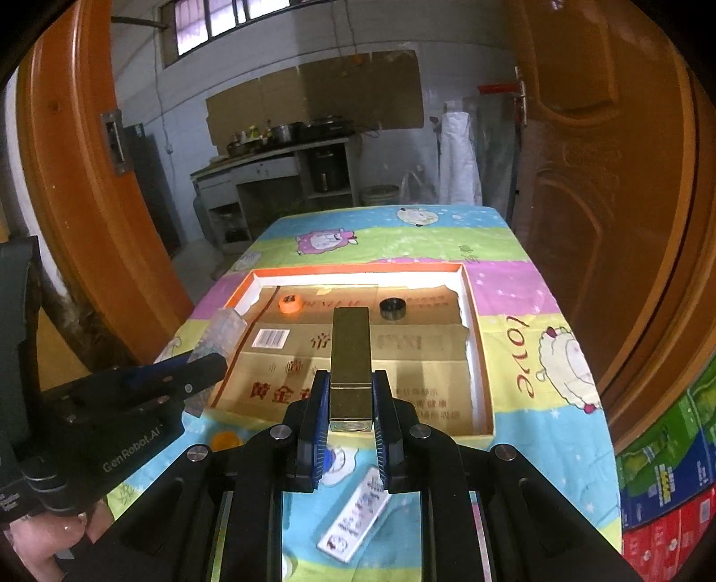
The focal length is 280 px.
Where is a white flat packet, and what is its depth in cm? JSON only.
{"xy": [355, 515], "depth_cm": 15.4}
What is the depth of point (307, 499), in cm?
17.4
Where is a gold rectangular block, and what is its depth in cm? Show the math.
Location: (351, 353)
Opposite edges: (330, 369), (372, 369)
Size in pixels = 372 - 330 = 42 px
Actual size ≈ 1.9 cm
Depth = focal length × actual size / size in pixels = 280 × 1.9 / 42 = 12.7 cm
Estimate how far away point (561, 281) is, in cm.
65.7
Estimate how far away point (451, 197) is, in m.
1.389
